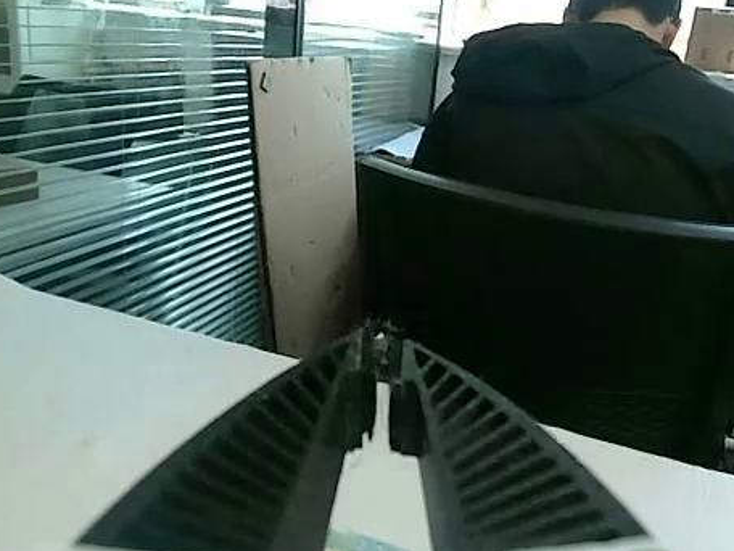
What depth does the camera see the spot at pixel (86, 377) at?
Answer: approximately 667 millimetres
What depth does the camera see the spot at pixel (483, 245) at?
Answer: approximately 867 millimetres
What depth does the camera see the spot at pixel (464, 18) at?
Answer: approximately 2531 millimetres
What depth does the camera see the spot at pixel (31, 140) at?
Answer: approximately 1043 millimetres
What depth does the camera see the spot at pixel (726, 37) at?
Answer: approximately 2135 millimetres
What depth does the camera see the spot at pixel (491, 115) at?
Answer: approximately 1018 millimetres
